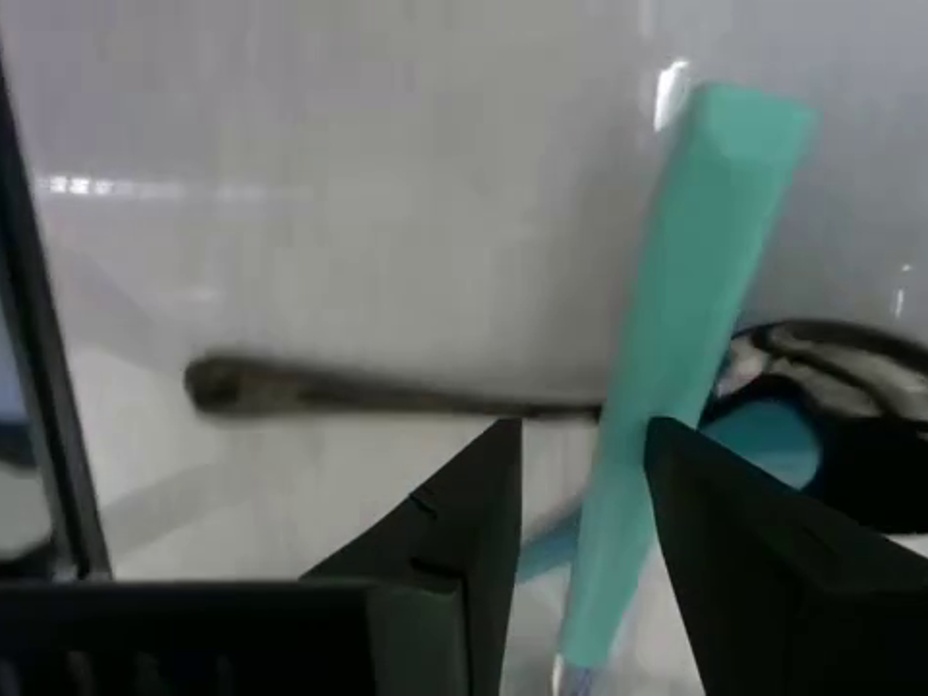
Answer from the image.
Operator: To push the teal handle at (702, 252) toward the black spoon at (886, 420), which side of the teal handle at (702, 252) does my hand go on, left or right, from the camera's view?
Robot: left
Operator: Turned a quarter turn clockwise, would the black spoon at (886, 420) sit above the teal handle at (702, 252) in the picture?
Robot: no
